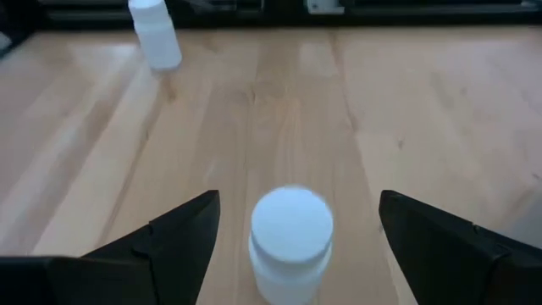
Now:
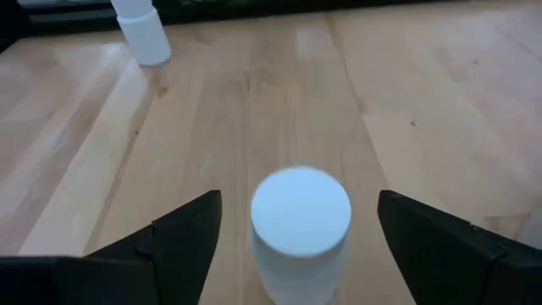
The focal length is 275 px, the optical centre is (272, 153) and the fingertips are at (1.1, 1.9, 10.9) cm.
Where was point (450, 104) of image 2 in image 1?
[435, 128]
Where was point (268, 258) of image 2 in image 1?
[264, 261]
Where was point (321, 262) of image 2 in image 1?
[307, 267]
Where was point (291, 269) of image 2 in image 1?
[282, 271]
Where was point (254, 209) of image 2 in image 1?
[255, 218]
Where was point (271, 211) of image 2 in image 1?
[269, 221]
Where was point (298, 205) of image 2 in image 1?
[291, 219]
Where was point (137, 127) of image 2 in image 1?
[148, 131]
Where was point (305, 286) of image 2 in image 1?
[293, 285]
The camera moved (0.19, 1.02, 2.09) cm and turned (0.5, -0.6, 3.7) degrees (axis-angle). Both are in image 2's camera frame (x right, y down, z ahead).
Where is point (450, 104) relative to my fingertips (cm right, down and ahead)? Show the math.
Match in image 1: (435, 128)
Lens distortion: small
Without the rotation = (435, 128) rotated by (-0.5, 0.6, -3.7) degrees = (437, 120)
Disparity in y = 120 − 104 = 16 px
Pixels from centre = 120 − 153 = -33 px
Depth = (focal length × move down − pixels from centre × move ahead) ÷ disparity = (275 × 1.02 − (-33) × 2.09) ÷ 16 = (280.5 − (-68.97)) ÷ 16 = 349.47 ÷ 16 = 21.8 cm
Right of the camera ≈ 14.3 cm
Down from the camera ≈ -3.9 cm
Offset = (right, down, depth) − fingertips = (14.3, -3.9, 21.8) − (1.1, 1.9, 10.9) = (13.2, -5.8, 10.9) cm
Between the fingers? no
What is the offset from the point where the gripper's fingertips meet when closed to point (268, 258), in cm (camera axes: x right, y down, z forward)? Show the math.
Match in image 1: (264, 261)
Lens distortion: small
Without the rotation = (264, 261) rotated by (-0.5, 0.6, -3.7) degrees = (274, 264)
Disparity in x = 274 − 268 = 6 px, too small to triangulate
Depth by eye ≈ 9.4 cm
Right of the camera = (x − centre x) × depth ÷ focal length = (268 − 272) × 9.4 ÷ 275 = -0.1 cm
Down from the camera = (y − centre y) × depth ÷ focal length = (258 − 153) × 9.4 ÷ 275 = 3.6 cm
Offset = (right, down, depth) − fingertips = (-0.1, 3.6, 9.4) − (1.1, 1.9, 10.9) = (-1.2, 1.7, -1.5) cm
Between the fingers? maybe
